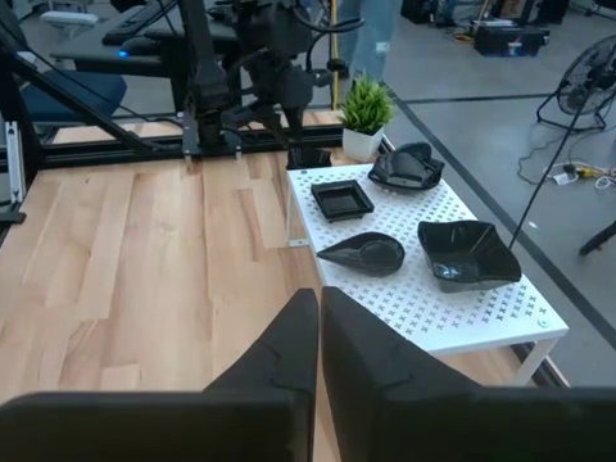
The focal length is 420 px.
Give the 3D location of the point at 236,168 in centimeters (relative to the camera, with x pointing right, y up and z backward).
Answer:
(-14.8, 12.8, -84.9)

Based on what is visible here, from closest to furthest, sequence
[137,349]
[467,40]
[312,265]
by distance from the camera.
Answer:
[137,349] → [312,265] → [467,40]

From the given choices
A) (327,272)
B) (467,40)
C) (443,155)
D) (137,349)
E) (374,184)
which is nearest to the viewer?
(327,272)

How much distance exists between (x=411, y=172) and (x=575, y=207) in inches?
86.82

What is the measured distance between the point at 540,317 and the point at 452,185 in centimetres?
213.7

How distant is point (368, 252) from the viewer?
454 mm

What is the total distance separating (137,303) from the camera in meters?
0.574

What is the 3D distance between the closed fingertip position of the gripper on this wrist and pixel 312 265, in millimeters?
545

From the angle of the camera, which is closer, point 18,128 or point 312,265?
point 312,265

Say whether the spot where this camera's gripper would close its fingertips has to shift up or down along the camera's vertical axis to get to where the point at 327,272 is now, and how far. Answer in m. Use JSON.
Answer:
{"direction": "down", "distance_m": 0.026}

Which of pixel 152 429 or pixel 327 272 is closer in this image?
pixel 152 429

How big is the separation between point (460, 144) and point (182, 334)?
104.57 inches

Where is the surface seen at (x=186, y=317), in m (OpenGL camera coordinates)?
(-0.168, -0.119, -0.561)

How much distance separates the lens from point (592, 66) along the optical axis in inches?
116.35

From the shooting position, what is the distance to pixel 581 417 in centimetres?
3.8

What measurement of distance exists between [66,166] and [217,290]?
47.8cm

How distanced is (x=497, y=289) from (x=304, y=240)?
0.326 meters

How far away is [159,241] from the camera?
2.205 ft

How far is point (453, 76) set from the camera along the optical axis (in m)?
3.725

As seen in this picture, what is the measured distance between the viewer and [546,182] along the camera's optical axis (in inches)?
99.15

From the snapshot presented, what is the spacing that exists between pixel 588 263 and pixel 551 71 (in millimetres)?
2636

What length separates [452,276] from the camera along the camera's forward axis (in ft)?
1.386

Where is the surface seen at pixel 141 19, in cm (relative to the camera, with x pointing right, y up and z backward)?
(-49.9, 63.3, -120.8)

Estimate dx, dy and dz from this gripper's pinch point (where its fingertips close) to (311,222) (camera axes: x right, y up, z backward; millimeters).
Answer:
(0, 29, -406)

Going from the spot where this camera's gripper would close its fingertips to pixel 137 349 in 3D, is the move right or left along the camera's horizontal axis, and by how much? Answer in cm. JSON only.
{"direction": "left", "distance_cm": 22.2}

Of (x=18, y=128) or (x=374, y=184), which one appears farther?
(x=18, y=128)

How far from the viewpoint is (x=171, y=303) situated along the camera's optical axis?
578mm
